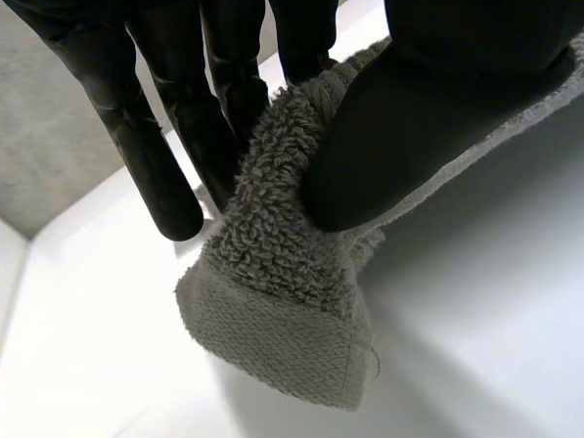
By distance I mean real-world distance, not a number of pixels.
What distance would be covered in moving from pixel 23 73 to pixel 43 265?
293mm

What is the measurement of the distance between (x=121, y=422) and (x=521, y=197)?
0.292 metres

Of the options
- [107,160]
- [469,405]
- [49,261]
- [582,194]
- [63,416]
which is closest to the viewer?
[469,405]

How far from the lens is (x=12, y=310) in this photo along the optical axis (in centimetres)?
45.2

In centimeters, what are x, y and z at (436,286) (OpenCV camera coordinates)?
(8.3, 3.9, 22.0)

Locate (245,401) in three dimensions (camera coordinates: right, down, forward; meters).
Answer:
(-0.027, 0.106, 0.219)

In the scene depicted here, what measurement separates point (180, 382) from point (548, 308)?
21.8 cm

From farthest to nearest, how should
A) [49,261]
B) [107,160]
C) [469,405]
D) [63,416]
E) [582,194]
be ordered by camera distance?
[107,160] → [49,261] → [63,416] → [582,194] → [469,405]

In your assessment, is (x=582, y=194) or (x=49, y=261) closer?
(x=582, y=194)

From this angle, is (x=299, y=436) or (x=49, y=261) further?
(x=49, y=261)

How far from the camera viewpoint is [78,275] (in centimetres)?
43.4

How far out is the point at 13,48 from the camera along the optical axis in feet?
1.823

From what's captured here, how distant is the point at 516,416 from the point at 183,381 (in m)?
0.189

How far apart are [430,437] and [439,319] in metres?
0.060

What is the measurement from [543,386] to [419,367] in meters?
0.053

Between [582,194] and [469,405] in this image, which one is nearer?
[469,405]

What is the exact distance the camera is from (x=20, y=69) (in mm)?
567

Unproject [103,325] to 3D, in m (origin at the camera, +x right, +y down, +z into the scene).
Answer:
(-0.168, 0.095, 0.337)

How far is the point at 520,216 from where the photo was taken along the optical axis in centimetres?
23.0

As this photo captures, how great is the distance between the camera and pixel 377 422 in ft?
0.597

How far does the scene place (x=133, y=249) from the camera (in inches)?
16.32

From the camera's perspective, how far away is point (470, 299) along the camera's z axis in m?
0.206

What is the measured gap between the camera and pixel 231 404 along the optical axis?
222 mm
